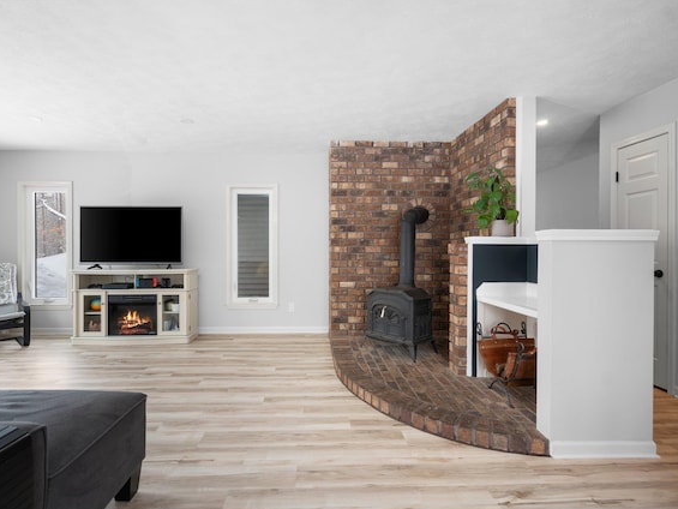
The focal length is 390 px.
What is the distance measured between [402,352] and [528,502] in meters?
1.99

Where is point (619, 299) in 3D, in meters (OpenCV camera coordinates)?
(1.40, 0.23, 1.95)

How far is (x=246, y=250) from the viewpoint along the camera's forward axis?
4.98 meters

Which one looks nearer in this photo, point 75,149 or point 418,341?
point 418,341

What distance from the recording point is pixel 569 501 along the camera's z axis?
5.49ft

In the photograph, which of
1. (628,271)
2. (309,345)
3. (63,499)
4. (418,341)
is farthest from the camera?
(309,345)

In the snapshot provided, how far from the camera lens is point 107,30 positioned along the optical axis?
2184mm

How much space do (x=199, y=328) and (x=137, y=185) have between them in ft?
6.52

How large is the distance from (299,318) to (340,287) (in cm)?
85

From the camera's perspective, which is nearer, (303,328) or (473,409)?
(473,409)

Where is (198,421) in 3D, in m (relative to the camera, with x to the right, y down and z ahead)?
(-0.88, 1.05, 2.41)

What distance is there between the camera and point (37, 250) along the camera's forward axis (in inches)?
191

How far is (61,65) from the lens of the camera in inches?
102

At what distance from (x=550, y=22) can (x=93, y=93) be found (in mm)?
3241

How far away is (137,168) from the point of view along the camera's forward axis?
4.86 m

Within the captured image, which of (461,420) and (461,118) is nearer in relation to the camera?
(461,420)

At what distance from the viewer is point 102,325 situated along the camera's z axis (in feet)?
14.3

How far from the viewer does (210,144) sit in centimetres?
454

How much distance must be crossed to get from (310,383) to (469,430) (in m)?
1.37

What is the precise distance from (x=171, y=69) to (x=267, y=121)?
46.6 inches

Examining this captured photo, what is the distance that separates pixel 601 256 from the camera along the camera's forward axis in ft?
6.39

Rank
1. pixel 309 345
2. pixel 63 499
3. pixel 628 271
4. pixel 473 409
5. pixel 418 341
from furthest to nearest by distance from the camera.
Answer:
pixel 309 345, pixel 418 341, pixel 473 409, pixel 628 271, pixel 63 499

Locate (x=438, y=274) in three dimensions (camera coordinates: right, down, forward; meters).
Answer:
(1.14, 0.23, 4.45)
